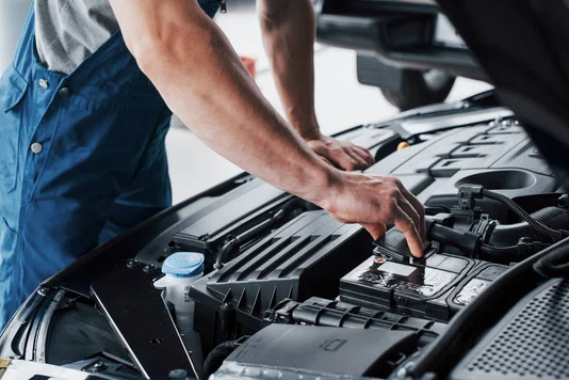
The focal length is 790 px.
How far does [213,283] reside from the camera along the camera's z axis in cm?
125

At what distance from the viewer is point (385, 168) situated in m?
1.70

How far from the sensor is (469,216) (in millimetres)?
1358

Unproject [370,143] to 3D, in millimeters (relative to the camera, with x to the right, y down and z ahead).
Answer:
(211, -114, 1941)

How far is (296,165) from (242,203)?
0.45 metres

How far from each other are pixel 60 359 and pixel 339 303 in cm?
45

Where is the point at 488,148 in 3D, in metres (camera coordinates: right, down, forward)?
(0.45, -0.09, 1.73)

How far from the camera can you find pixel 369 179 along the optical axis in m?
1.26

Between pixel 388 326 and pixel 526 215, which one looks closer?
pixel 388 326

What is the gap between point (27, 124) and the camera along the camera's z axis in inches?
61.2

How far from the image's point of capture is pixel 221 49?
116 cm

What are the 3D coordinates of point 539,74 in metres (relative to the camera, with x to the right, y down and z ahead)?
(0.22, -0.10, 0.67)

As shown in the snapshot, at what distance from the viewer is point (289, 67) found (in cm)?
184

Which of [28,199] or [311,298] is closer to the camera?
[311,298]

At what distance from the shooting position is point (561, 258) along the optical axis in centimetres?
99

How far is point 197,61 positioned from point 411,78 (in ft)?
8.47

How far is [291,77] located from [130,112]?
1.51ft

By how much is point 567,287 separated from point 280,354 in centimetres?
36

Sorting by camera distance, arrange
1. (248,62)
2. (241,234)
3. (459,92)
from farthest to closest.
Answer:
1. (459,92)
2. (248,62)
3. (241,234)

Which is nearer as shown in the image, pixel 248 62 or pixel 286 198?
pixel 286 198

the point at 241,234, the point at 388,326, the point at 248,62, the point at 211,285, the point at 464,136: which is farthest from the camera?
the point at 248,62

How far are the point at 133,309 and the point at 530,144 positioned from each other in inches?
36.4

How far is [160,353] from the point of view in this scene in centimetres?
117
